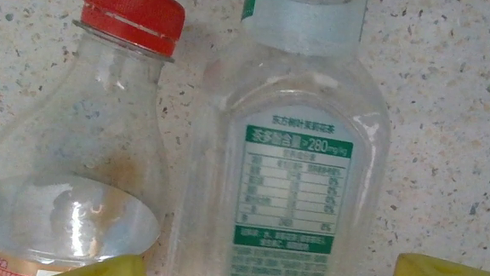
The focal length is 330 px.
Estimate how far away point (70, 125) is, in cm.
10.9
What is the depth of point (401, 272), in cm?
9.0
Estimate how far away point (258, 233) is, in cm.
8.7
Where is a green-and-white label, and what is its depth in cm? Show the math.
Pixel: (298, 156)
Opposite edges: (234, 224), (335, 233)
Span in pixels = √((335 - 234)² + (233 - 224)²) = 101 px
Actual span ≈ 2.8 cm
Distance = focal length × actual span / span in pixels = 330 × 2.8 / 101 = 9.1 cm
